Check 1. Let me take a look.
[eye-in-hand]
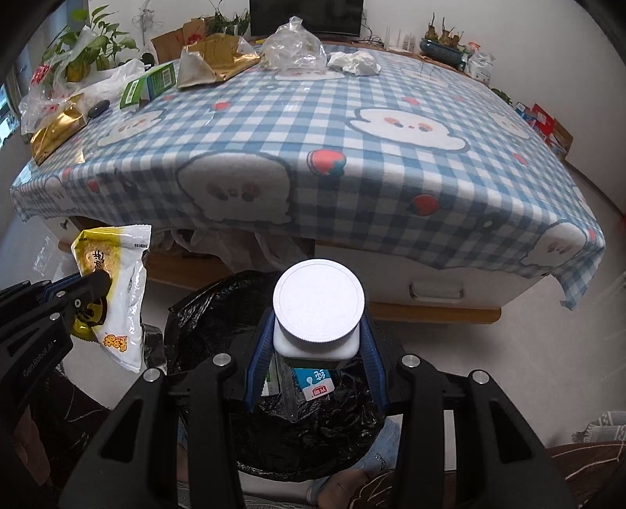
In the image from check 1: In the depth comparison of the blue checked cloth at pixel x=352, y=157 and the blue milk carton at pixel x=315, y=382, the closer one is the blue checked cloth.
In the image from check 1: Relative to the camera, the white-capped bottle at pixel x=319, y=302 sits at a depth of 10 centimeters.
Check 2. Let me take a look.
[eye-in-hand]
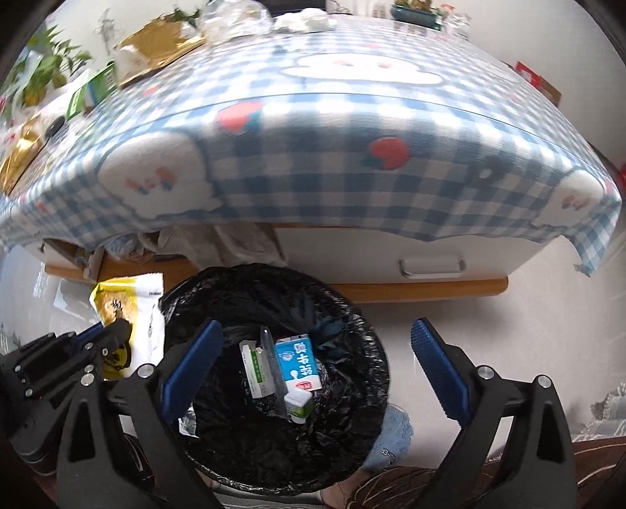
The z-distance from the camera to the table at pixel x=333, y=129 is 10 centimeters.
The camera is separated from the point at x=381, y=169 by 12 centimeters.
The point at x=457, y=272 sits 30 centimeters from the camera.
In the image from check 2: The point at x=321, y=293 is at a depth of 27 centimeters.
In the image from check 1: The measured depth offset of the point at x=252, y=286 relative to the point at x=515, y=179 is 15 centimeters.
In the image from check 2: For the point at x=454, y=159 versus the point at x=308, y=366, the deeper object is the point at x=308, y=366.
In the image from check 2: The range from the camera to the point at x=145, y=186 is 13 centimeters.
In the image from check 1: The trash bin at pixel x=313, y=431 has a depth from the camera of 31 centimeters.
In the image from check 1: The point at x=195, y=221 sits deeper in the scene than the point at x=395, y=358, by 15 centimeters.
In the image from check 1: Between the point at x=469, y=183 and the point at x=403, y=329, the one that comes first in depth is the point at x=469, y=183.
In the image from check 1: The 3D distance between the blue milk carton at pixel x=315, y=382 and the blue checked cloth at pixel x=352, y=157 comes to 43 centimeters.
